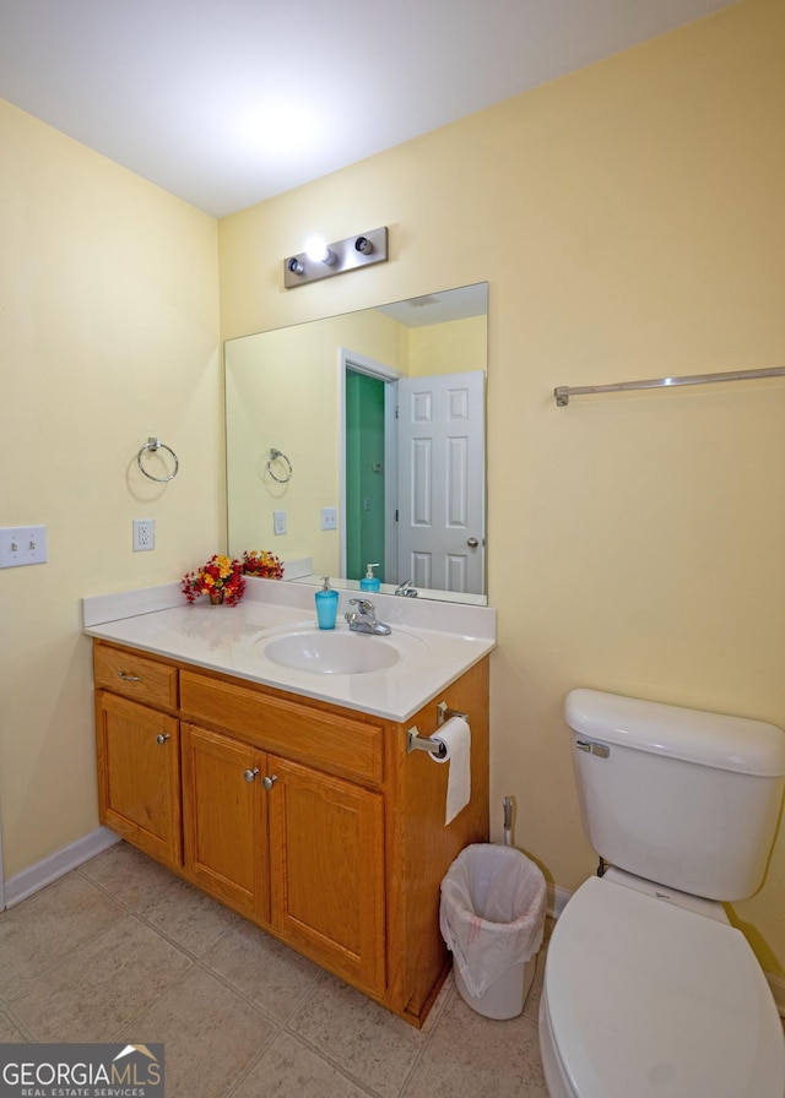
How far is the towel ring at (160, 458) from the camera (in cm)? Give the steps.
Opposite edges: (138, 449), (176, 475)
Physical span ≈ 17.1 cm
Span in pixels = sqrt((176 - 138)^2 + (475 - 449)^2) = 46 px
Focal length ≈ 510 px
Depth = focal length * physical span / span in pixels = 510 * 17.1 / 46 = 189.6 cm
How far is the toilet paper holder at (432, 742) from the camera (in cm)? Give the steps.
Opposite edges: (443, 700), (411, 752)
Physical span ≈ 13.3 cm
Span in pixels = sqrt((443 - 411)^2 + (752 - 700)^2) = 61 px
Depth = focal length * physical span / span in pixels = 510 * 13.3 / 61 = 111.2 cm
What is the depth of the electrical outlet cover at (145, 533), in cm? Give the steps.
Opposite edges: (144, 519), (144, 551)
Physical span ≈ 12.1 cm
Span in pixels = 551 - 519 = 32 px
Depth = focal length * physical span / span in pixels = 510 * 12.1 / 32 = 192.8 cm
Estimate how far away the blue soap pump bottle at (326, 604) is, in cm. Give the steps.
Opposite edges: (326, 577), (326, 630)
Physical span ≈ 17.9 cm
Span in pixels = 630 - 577 = 53 px
Depth = focal length * physical span / span in pixels = 510 * 17.9 / 53 = 172.2 cm
